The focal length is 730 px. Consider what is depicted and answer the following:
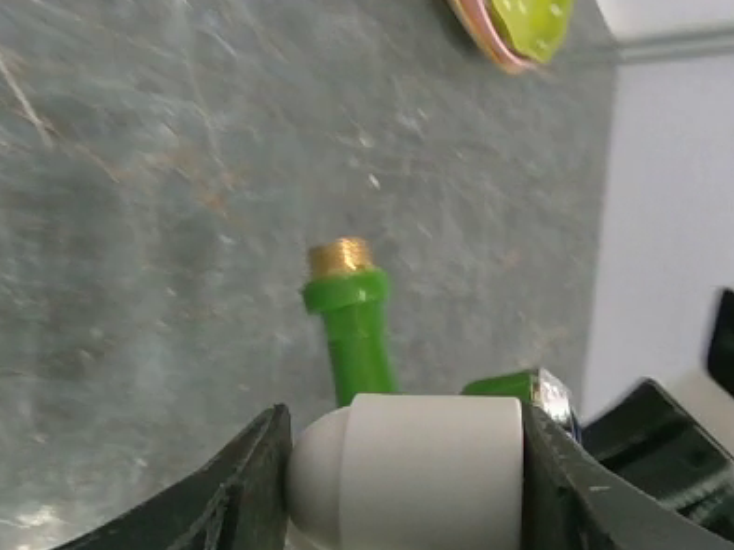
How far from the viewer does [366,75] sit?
1.410ft

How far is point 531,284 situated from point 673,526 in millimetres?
599

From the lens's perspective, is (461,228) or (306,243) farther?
(461,228)

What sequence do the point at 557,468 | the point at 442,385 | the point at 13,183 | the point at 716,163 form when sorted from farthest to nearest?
1. the point at 716,163
2. the point at 442,385
3. the point at 13,183
4. the point at 557,468

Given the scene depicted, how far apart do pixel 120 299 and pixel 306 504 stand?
0.599ft

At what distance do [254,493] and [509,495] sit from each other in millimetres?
45

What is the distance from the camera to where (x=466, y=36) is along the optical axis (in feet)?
1.776

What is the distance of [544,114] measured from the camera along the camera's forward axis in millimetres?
691

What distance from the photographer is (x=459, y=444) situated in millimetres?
125

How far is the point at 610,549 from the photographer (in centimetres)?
7.9

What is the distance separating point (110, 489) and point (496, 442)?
0.676ft

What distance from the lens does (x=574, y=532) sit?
9.3 centimetres

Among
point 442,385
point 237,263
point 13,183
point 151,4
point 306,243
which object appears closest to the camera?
point 13,183

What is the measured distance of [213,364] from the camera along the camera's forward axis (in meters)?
0.328

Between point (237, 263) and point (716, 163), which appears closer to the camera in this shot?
point (237, 263)

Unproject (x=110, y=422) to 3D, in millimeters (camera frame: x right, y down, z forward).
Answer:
(-98, 57, 282)

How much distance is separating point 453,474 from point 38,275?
0.189m

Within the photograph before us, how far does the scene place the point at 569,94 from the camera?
2.460ft

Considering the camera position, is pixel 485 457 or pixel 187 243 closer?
pixel 485 457

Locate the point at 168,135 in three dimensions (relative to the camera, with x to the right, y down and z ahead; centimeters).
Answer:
(-8.0, -5.6, 30.6)

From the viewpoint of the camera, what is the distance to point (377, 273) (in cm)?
22.6

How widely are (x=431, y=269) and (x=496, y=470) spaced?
383mm

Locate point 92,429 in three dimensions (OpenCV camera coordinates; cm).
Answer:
(-10.2, 5.8, 27.5)
